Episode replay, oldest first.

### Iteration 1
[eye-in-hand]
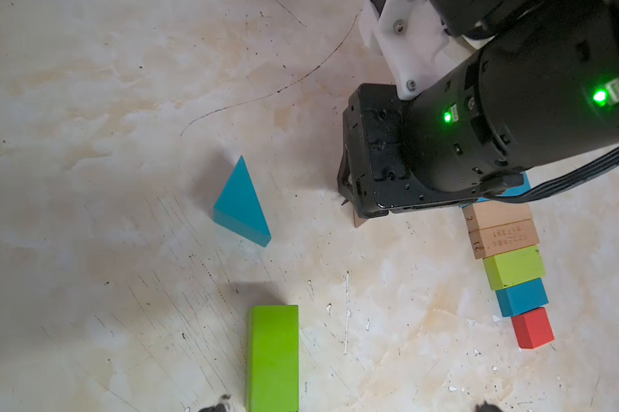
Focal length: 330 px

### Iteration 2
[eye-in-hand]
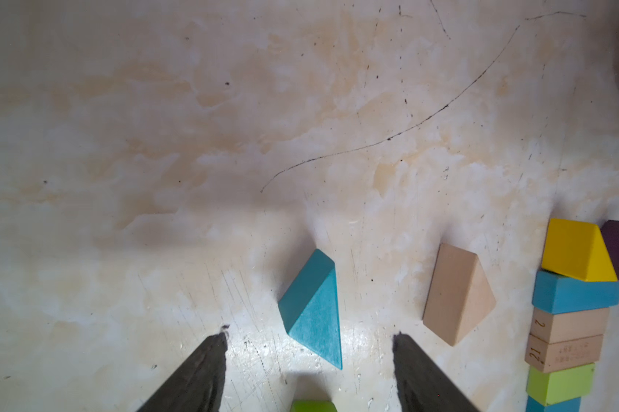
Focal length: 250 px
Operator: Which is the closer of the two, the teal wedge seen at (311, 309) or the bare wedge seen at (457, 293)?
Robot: The teal wedge.

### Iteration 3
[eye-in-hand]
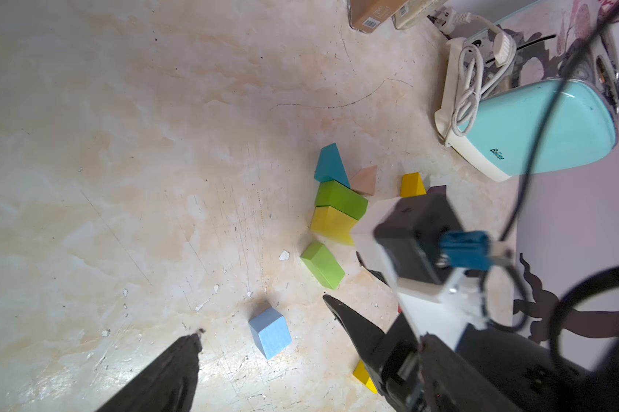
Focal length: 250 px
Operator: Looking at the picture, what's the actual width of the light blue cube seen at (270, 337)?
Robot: 3.6 centimetres.
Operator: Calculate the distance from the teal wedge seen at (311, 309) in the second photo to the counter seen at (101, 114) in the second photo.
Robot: 13.1 centimetres.
